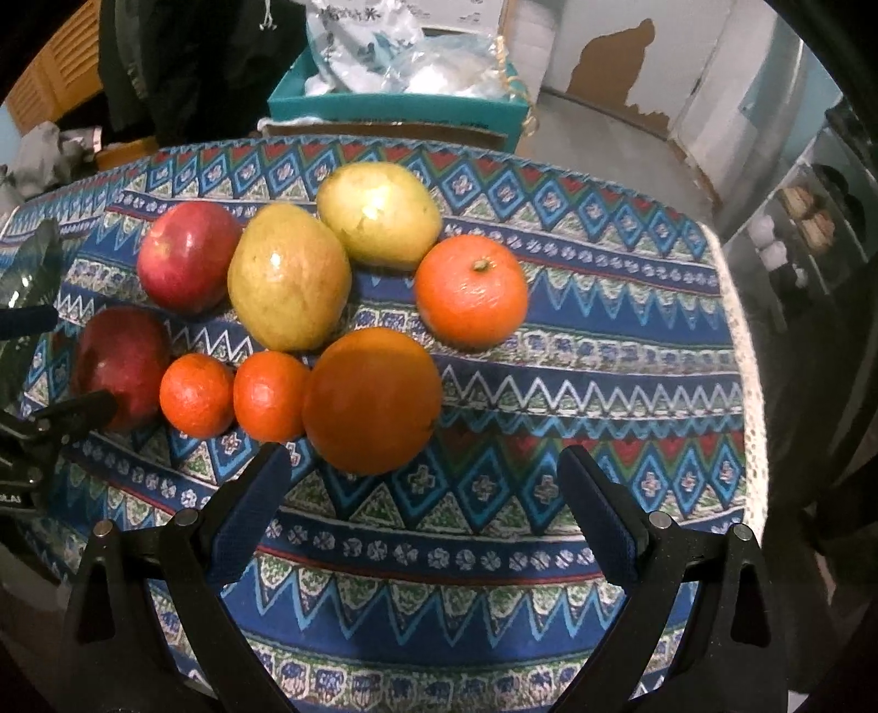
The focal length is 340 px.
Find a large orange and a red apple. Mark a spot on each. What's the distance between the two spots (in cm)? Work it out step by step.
Large orange: at (373, 399), depth ≈ 12.9 cm
Red apple: at (187, 251), depth ≈ 14.6 cm
Gap across the image ≈ 13.2 cm
Depth gap = 14.6 - 12.9 = 1.7 cm
Straight-line distance = √(gap across the image² + depth gap²) = √(13.2² + 1.7²) = 13.3 cm
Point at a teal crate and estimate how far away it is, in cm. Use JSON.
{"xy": [501, 117], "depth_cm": 35.5}
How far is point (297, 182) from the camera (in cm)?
22.9
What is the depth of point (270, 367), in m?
0.15
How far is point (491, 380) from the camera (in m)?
0.19
